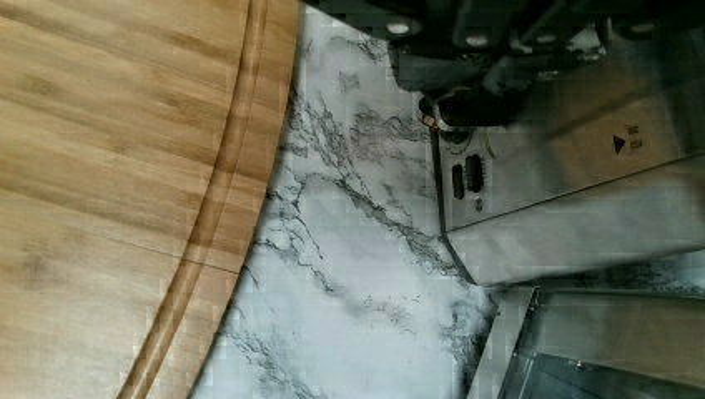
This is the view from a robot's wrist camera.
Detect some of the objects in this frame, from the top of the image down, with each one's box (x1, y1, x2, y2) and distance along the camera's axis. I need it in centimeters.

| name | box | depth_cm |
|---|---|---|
| round wooden cutting board | [0, 0, 299, 399] | 23.2 |
| silver metal appliance | [434, 28, 705, 284] | 15.4 |

